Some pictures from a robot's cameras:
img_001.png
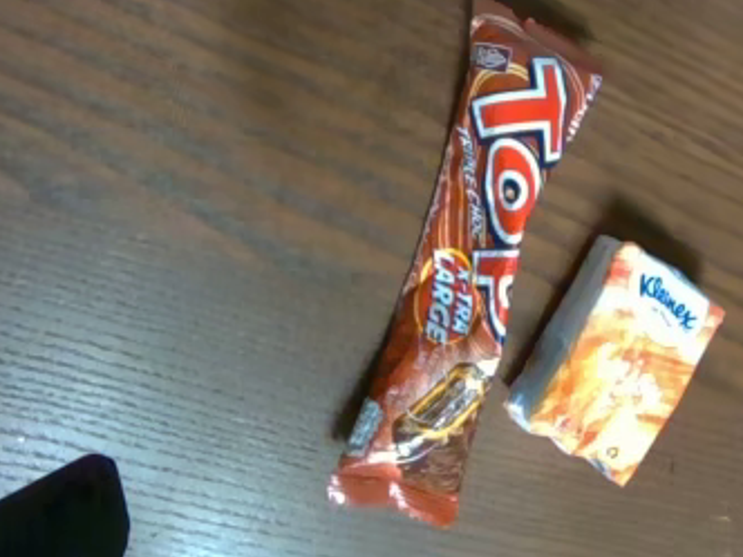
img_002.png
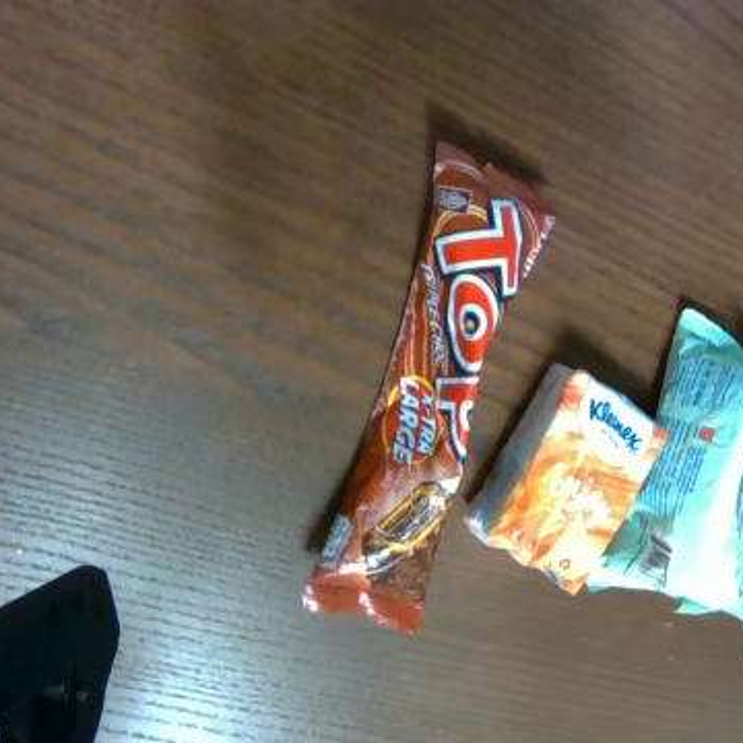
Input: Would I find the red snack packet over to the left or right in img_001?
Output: right
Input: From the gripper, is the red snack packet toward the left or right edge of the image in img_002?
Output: right
